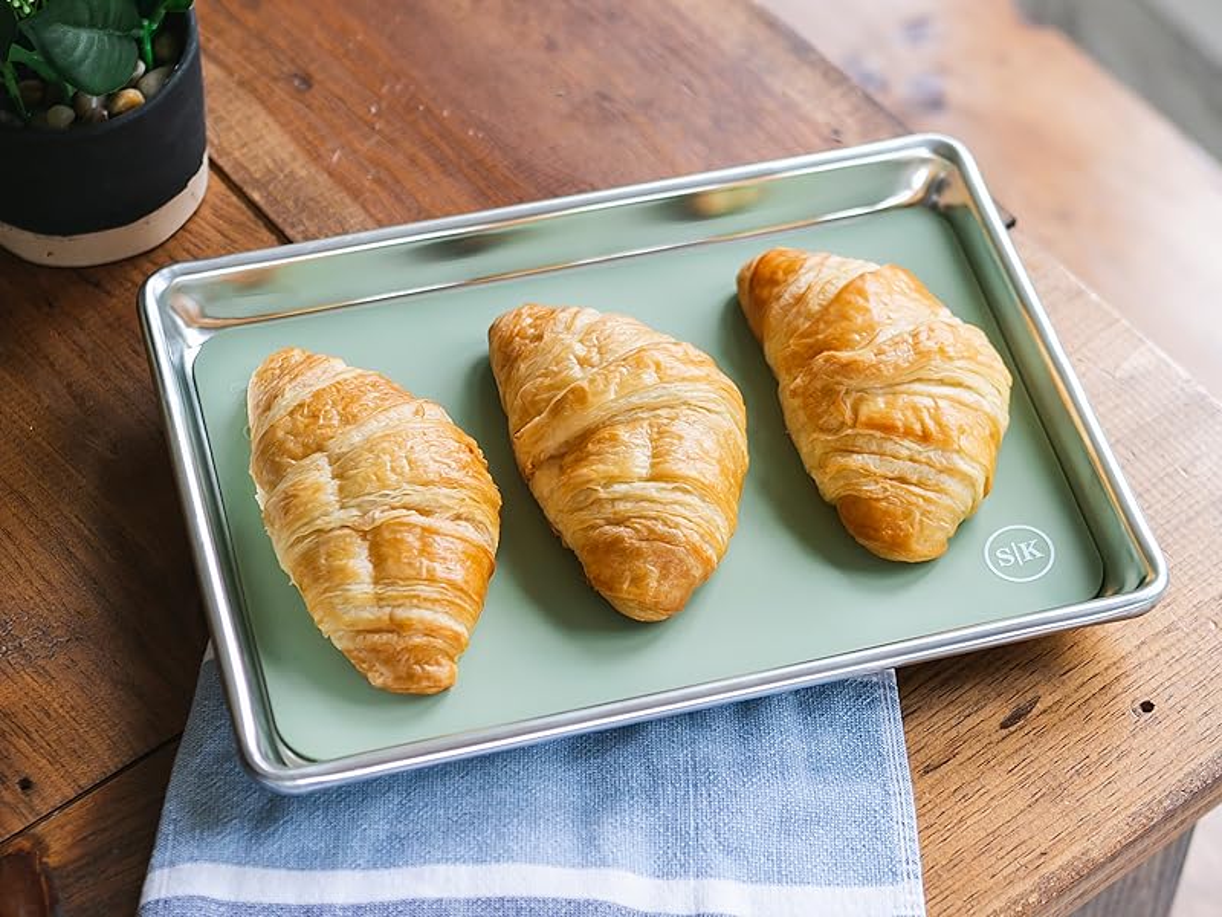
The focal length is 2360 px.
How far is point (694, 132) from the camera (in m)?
0.979
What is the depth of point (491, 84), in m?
0.983
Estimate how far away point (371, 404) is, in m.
0.821
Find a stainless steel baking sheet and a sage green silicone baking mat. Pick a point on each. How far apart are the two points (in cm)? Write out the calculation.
Stainless steel baking sheet: pixel (538, 586), depth: about 81.6 cm
Sage green silicone baking mat: pixel (549, 587), depth: about 81.6 cm
Difference across the image: about 0.4 cm
Depth difference = 81.6 - 81.6 = 0.0 cm
Distance = sqrt(difference across the image^2 + depth difference^2) = sqrt(0.4^2 + 0.0^2) = 0.4 cm
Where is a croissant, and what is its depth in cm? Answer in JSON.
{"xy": [373, 514], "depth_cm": 79.7}
